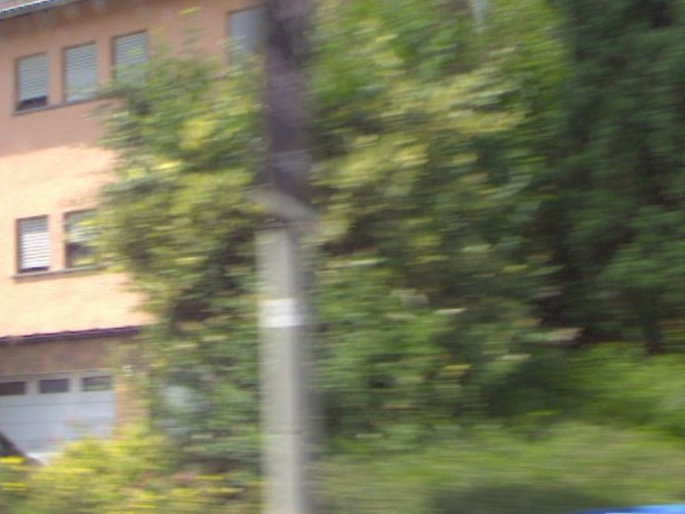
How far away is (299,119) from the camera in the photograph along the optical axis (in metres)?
3.76

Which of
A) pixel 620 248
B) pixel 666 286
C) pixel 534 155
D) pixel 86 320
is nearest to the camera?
pixel 666 286

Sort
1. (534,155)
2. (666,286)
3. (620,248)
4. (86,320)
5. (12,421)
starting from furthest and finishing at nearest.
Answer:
(86,320)
(12,421)
(534,155)
(620,248)
(666,286)

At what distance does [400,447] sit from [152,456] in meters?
1.51

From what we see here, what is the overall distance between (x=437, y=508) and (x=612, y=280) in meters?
2.93

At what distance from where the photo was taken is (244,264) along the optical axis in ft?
19.8

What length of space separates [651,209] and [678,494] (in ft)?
10.2

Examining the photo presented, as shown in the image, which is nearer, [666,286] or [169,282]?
[169,282]

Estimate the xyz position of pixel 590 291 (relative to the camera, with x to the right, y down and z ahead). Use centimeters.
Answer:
(160, 25, 712)

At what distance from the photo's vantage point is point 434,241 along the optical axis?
5509 millimetres

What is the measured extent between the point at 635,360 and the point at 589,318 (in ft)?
1.29

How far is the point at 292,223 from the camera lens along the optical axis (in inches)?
143

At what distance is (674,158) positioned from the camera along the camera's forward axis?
268 inches

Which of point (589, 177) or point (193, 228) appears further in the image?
point (589, 177)

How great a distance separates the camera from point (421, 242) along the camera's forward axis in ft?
18.4

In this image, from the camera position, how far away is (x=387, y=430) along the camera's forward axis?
4.82 meters

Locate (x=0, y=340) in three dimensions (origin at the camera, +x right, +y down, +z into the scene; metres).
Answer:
(-5.91, 1.33, 16.50)

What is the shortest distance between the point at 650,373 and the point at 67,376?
9.92 meters

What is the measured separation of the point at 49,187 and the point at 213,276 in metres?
11.8

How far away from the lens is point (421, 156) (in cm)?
583

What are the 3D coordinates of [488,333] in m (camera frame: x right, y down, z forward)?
(0.72, 0.38, 5.29)

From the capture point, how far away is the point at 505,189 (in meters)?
7.03

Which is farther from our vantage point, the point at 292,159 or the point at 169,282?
the point at 169,282
